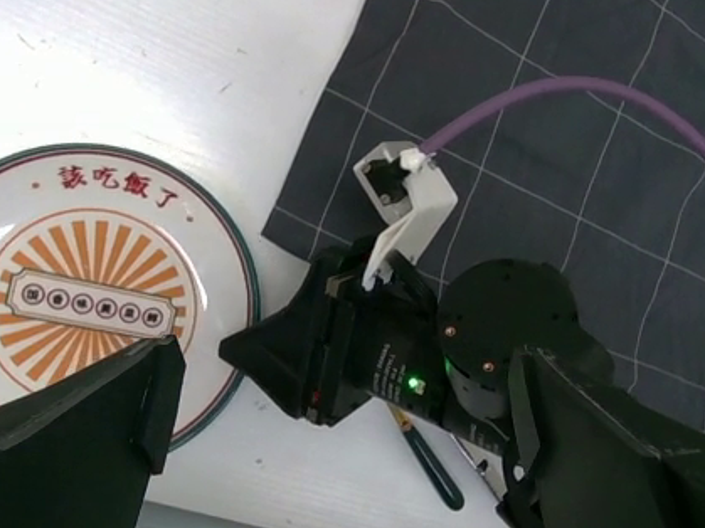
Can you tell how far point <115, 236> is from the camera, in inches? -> Approximately 16.2in.
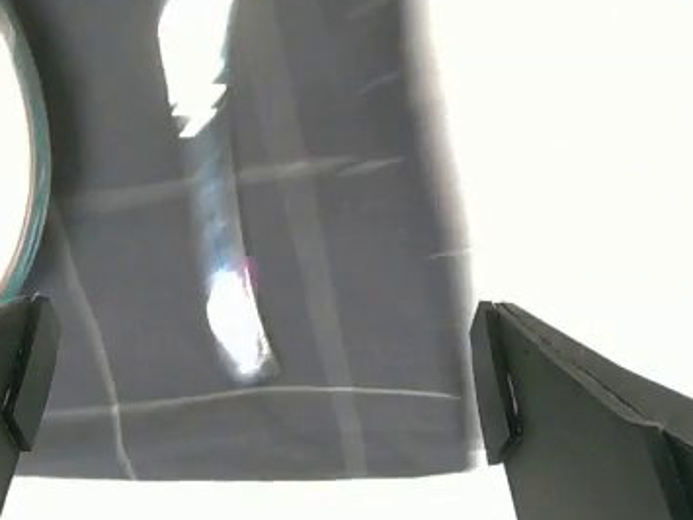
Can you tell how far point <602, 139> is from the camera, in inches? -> Approximately 10.1in.
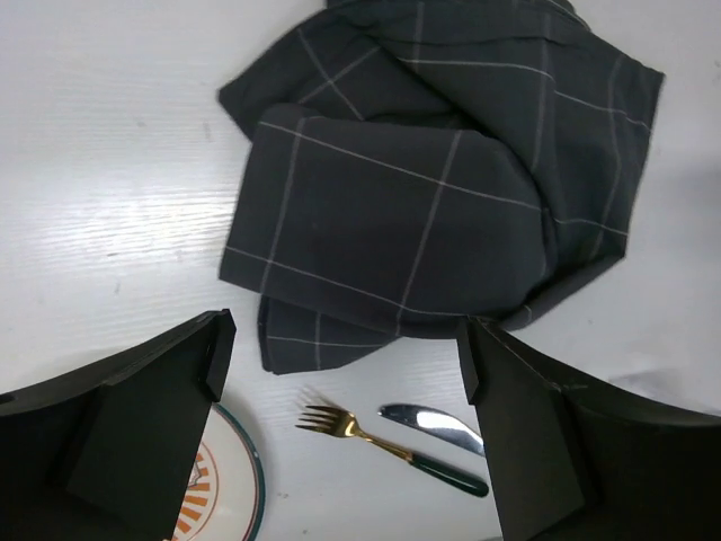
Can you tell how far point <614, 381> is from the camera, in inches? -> Approximately 16.0in.
